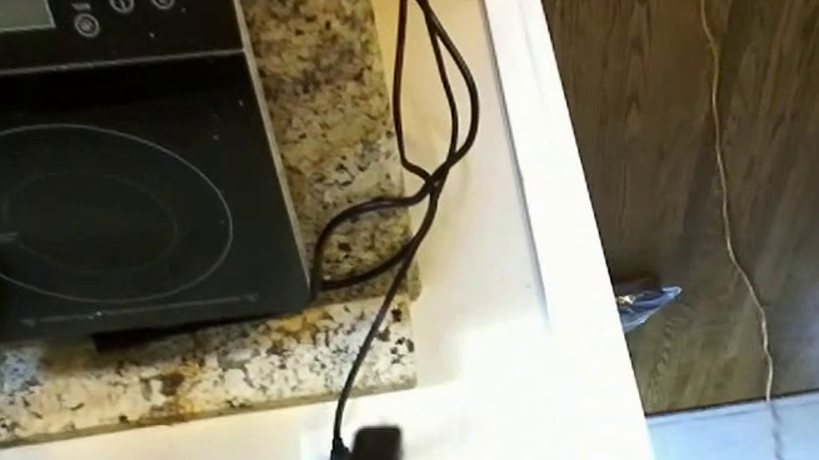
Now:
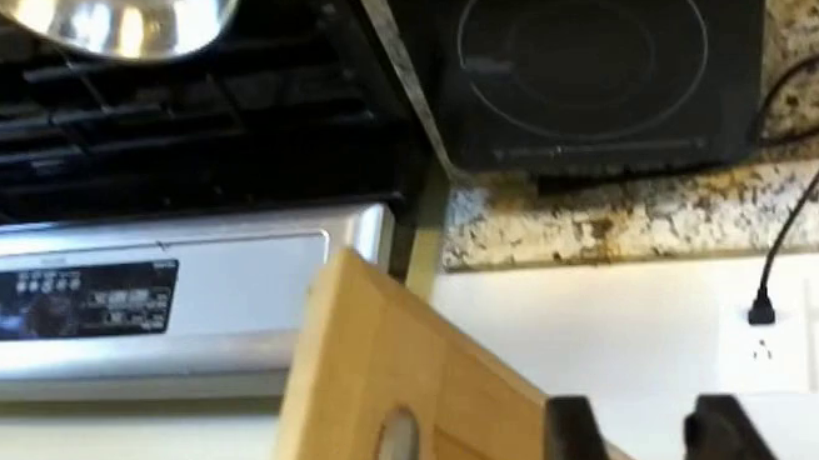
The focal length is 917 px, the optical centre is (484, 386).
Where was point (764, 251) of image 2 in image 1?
[337, 397]
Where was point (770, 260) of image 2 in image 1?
[341, 407]
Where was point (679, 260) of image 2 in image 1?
[257, 410]
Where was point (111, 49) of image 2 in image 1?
out of view
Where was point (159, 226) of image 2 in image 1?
out of view
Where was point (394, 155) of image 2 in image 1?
out of view
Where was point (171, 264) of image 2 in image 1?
out of view
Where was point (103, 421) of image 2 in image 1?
out of view
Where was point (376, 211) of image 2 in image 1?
out of view
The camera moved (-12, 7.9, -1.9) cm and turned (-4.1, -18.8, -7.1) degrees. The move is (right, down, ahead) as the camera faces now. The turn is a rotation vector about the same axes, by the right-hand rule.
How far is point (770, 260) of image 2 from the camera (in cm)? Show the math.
In image 1: (341, 407)
Lens distortion: small
With the camera's turn undone = (341, 407) rotated by (4.1, 18.8, 7.1) degrees = (647, 342)
Parallax in x = 647 - 770 = -123 px
Pixels from centre = 647 - 484 = 163 px
Depth = (focal length * move right - pixels from centre * move ahead) / parallax = (917 * (-12) - 163 * (-1.9)) / (-123) = (-11004 - (-309.7)) / (-123) = -10694.3 / (-123) = 86.9 cm
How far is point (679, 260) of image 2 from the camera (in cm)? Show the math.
In image 1: (257, 410)
Lens distortion: small
With the camera's turn undone = (257, 410) rotated by (4.1, 18.8, 7.1) degrees = (565, 335)
Parallax in x = 565 - 679 = -114 px
Pixels from centre = 565 - 484 = 81 px
Depth = (focal length * move right - pixels from centre * move ahead) / parallax = (917 * (-12) - 81 * (-1.9)) / (-114) = (-11004 - (-153.9)) / (-114) = -10850.1 / (-114) = 95.2 cm
